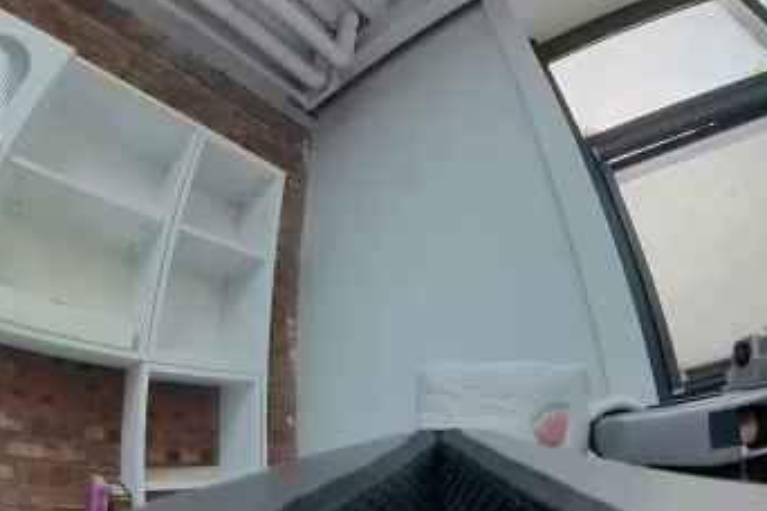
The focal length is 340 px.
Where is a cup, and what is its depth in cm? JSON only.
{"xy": [496, 397], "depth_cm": 16.1}
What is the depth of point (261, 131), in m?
1.42
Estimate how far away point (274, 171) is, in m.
1.04
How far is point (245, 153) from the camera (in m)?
0.95
